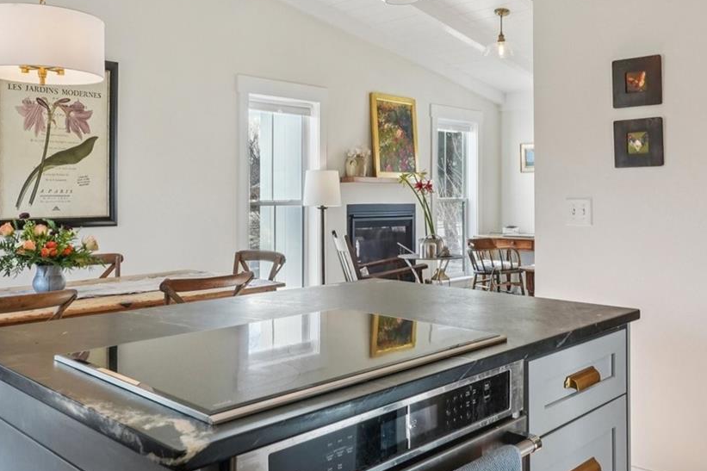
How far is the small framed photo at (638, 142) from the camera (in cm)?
255.6
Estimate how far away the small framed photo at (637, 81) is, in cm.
265.6
